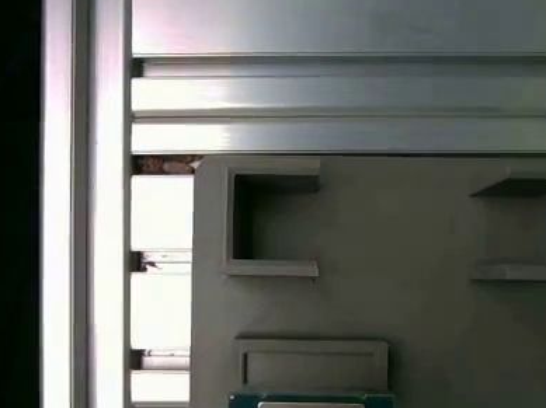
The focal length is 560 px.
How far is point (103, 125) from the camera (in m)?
0.23
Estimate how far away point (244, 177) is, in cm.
18.6
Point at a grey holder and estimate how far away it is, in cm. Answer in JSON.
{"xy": [545, 220], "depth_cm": 20.9}
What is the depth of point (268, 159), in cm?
22.2
